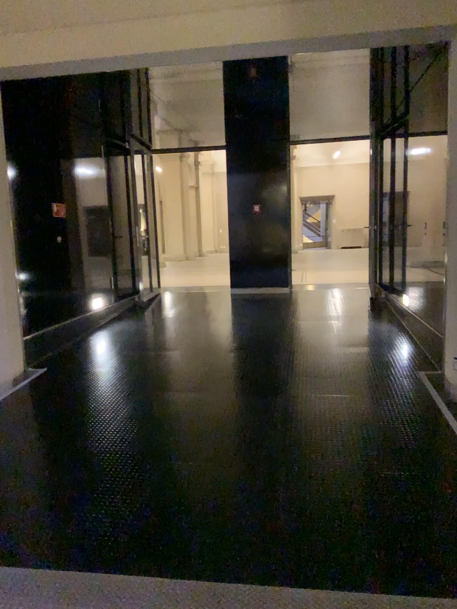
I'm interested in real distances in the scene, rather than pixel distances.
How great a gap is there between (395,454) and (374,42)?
123 inches

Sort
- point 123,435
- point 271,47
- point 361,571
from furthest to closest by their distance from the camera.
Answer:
point 271,47, point 123,435, point 361,571

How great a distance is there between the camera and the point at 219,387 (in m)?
4.23

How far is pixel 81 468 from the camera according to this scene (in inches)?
122

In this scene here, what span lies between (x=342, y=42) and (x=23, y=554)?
13.5ft

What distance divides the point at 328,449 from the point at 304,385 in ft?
3.30

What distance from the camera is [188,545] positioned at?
2.37 m

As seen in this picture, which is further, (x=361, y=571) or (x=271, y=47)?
(x=271, y=47)

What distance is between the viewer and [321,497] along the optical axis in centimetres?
269

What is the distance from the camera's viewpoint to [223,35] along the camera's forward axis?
4.12 meters

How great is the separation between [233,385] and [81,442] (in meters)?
1.37

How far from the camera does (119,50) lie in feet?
14.0

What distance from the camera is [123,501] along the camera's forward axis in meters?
2.76

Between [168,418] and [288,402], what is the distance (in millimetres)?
921

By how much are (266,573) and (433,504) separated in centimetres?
100

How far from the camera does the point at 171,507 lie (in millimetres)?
2691

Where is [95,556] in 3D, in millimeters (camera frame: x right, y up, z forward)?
(-610, -1194, 2334)

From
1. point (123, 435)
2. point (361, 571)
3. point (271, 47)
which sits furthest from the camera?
point (271, 47)

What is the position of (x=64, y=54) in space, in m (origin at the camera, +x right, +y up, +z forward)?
(-1.40, 2.08, 4.33)

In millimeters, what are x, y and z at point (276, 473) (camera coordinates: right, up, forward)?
(284, -1027, 2959)

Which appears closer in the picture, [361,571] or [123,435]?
[361,571]

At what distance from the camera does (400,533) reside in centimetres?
238
